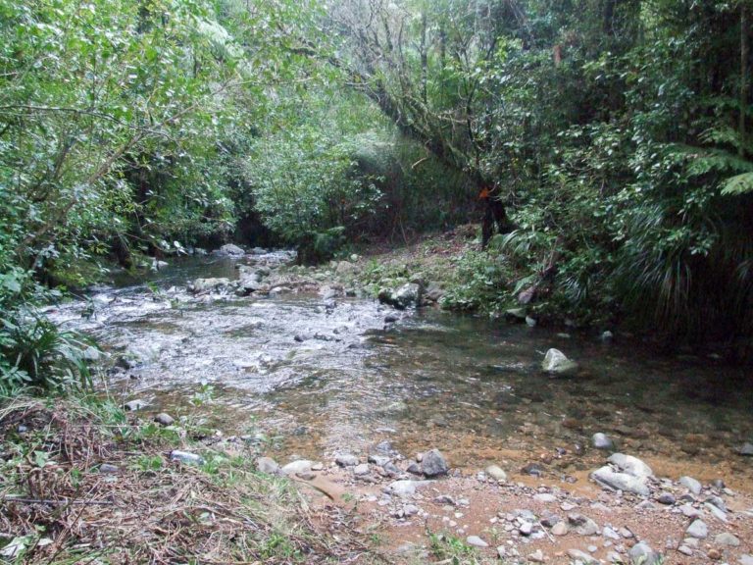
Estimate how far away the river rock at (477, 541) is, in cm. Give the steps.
Endpoints: (466, 539), (488, 544)
Real size: about 10.8 cm
Size in pixels = sqrt((488 - 466)^2 + (544 - 539)^2) = 23 px
Focal length: about 490 px
Depth = focal length * real size / size in pixels = 490 * 10.8 / 23 = 230.1 cm
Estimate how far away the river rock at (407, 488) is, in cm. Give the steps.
Endpoints: (388, 484), (427, 485)
Real size: about 22.8 cm
Size in pixels = sqrt((427 - 388)^2 + (485 - 484)^2) = 39 px
Depth = focal length * real size / size in pixels = 490 * 22.8 / 39 = 286.5 cm
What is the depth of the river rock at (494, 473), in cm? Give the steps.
Endpoints: (485, 468), (507, 479)
Real size: about 15.6 cm
Size in pixels = sqrt((507 - 485)^2 + (479 - 468)^2) = 25 px
Depth = focal length * real size / size in pixels = 490 * 15.6 / 25 = 305.8 cm
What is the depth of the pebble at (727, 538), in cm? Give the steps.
Endpoints: (714, 539), (740, 540)
Real size: about 12.6 cm
Size in pixels = sqrt((740 - 714)^2 + (540 - 539)^2) = 26 px
Depth = focal length * real size / size in pixels = 490 * 12.6 / 26 = 237.5 cm
